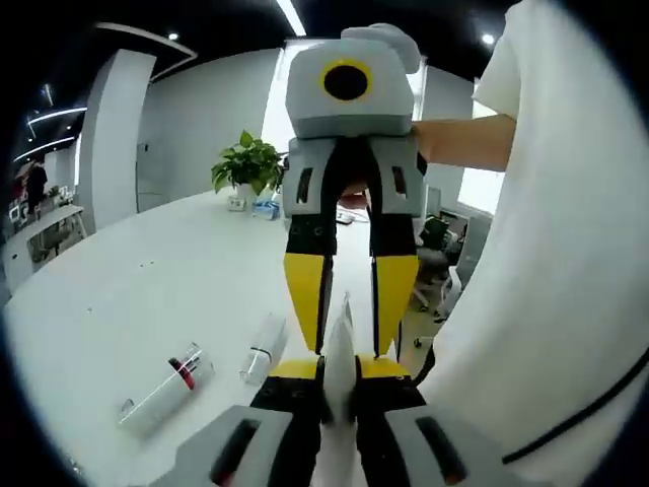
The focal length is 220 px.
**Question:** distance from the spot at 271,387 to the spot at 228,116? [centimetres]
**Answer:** 283.9 centimetres.

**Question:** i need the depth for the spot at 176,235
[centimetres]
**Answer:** 57.9 centimetres.

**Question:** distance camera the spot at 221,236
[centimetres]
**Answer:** 62.6 centimetres.

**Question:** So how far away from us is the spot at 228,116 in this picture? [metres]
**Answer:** 1.933 metres.

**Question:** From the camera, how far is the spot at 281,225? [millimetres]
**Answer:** 794 millimetres.

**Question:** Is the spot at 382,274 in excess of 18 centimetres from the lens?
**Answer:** No.

